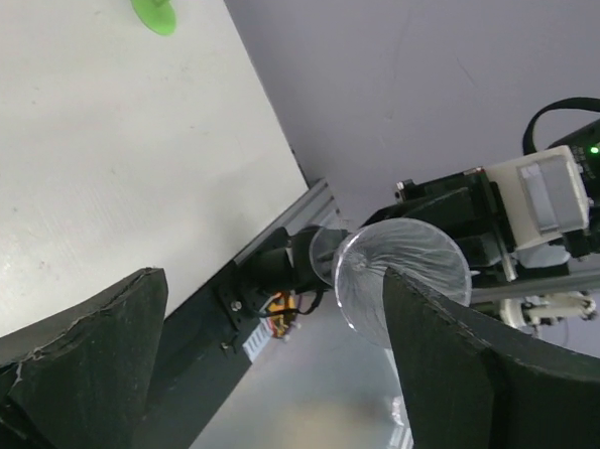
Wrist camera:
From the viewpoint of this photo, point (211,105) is 63.9 cm away.
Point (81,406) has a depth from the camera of 8.4 cm.
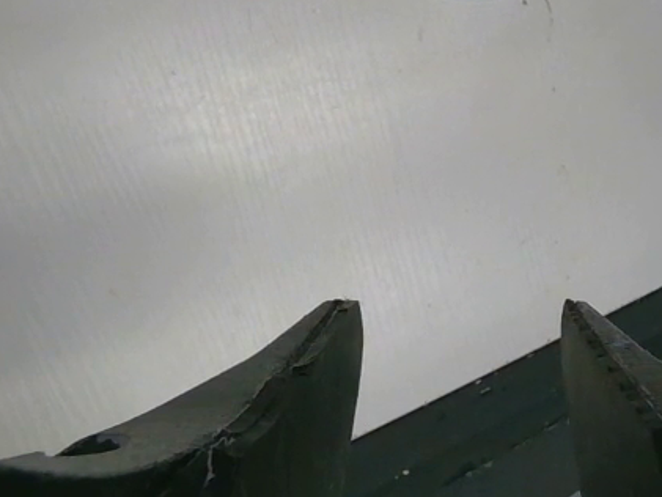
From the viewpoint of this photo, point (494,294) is 45.2 cm away.
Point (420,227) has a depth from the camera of 42.6 cm.
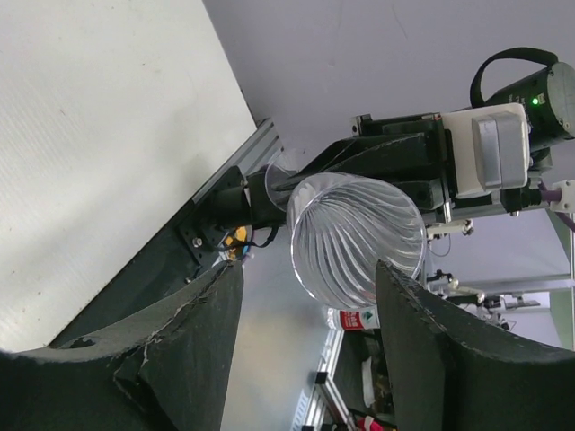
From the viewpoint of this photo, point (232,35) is 76.2 cm away.
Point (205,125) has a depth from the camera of 63.2 cm.
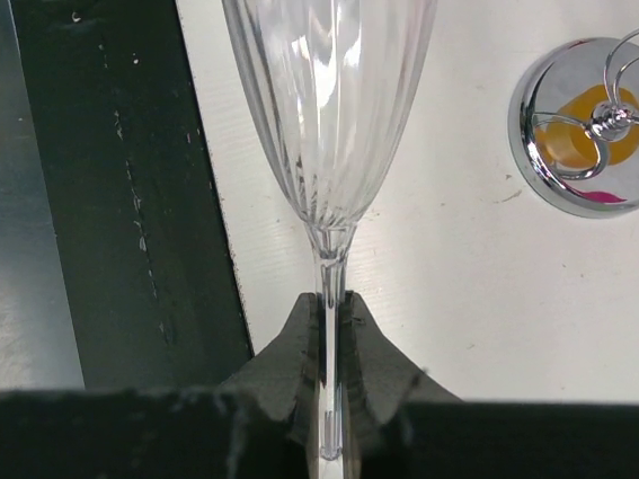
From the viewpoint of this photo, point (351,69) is 9.3 cm away.
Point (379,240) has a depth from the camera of 39.0 cm.
